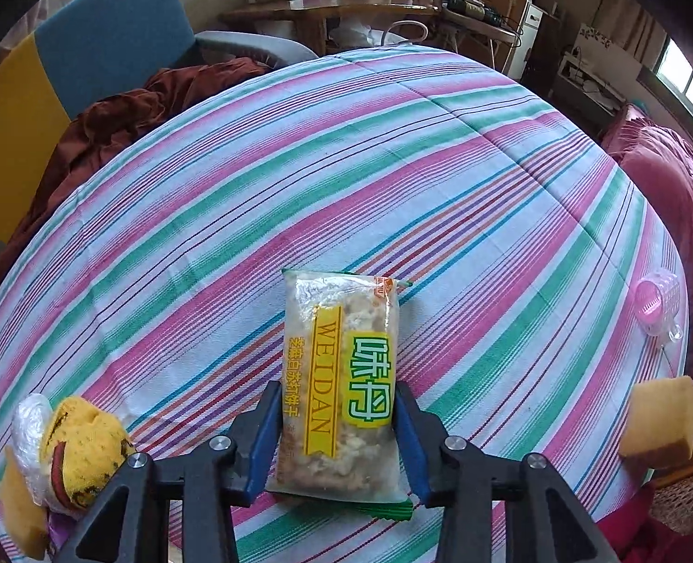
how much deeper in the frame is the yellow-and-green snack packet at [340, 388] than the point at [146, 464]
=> 0.044 meters.
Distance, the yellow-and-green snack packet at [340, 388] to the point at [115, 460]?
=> 0.104 meters.
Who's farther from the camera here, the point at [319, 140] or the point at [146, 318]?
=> The point at [319, 140].
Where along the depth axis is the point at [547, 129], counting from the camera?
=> 0.237 meters.
